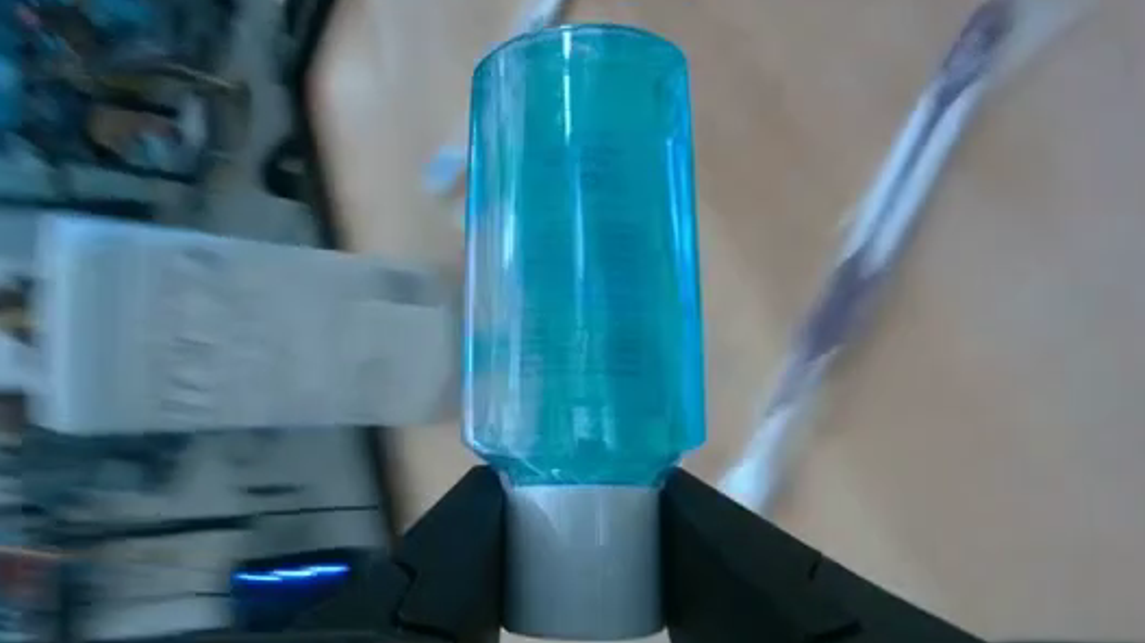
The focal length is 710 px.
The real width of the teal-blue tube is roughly 34 mm.
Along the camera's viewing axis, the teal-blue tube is 96 mm out.
